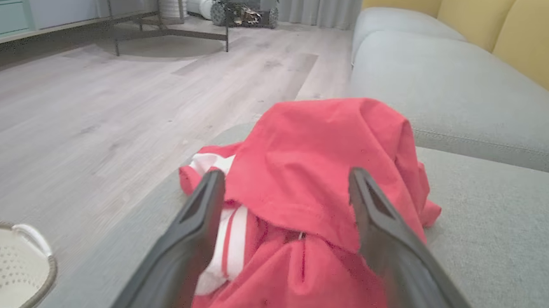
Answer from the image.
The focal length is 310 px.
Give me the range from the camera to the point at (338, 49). Around 101.5 inches
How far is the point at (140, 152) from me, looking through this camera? Around 41.4 inches
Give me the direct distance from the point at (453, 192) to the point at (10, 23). Around 83.1 inches
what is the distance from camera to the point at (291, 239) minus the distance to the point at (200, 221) Around 4.4 inches
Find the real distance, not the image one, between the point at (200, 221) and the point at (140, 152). Around 41.7 inches
